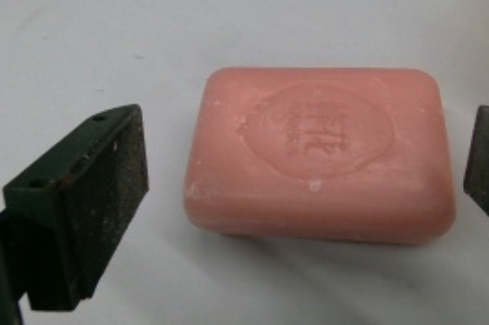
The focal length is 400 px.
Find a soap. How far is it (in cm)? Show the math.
Location: (316, 154)
Endpoints: (192, 147), (449, 158)
Size in pixels = √((449 - 192)² + (158 - 147)²) = 257 px
True size ≈ 7.4 cm
Distance from the camera = focal length × true size / size in pixels = 400 × 7.4 / 257 = 11.5 cm
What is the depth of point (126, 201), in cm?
8.6
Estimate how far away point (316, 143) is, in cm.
11.5
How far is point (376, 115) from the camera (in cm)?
11.8
